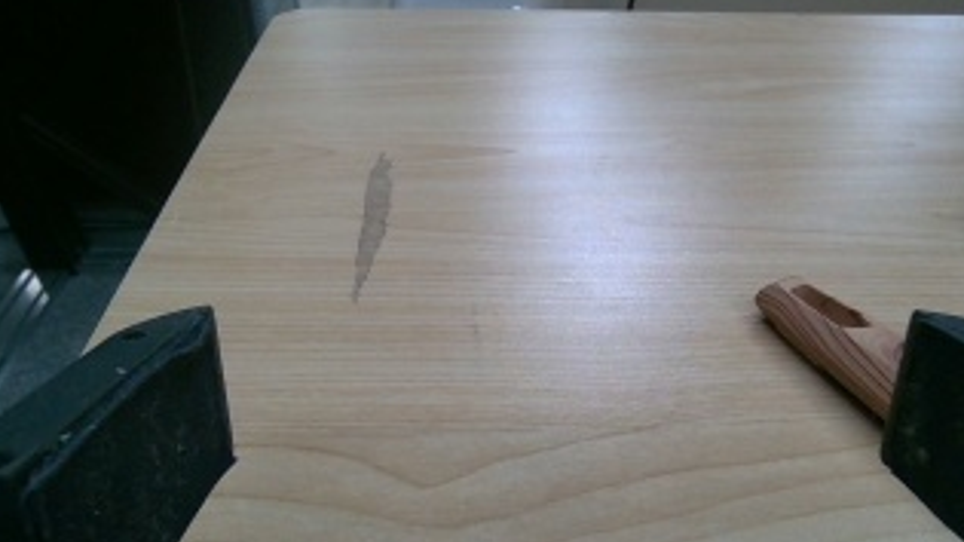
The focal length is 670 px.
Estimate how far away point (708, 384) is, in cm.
17.5
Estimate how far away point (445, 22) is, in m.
0.392
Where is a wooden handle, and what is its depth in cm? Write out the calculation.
Location: (840, 341)
Edges: (814, 365), (856, 312)
Size in the image = sqrt((856 - 814)^2 + (365 - 312)^2) = 68 px
Actual size: about 1.8 cm
Depth = focal length * actual size / size in the image = 670 * 1.8 / 68 = 17.7 cm
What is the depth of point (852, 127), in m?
0.298
